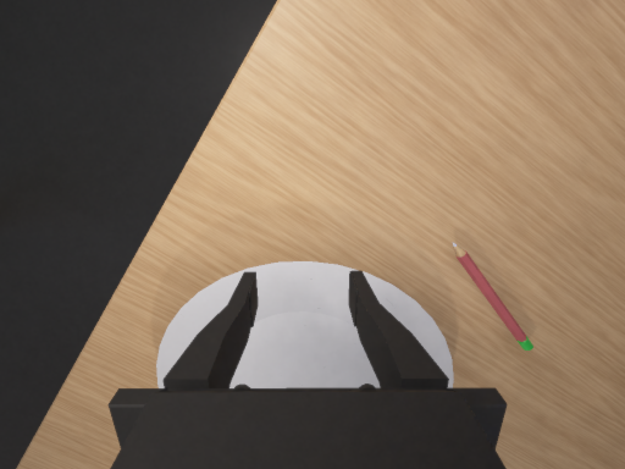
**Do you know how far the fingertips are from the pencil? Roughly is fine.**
about 155 millimeters

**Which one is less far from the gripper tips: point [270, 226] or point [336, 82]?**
point [270, 226]

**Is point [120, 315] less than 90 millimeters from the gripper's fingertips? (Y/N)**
N

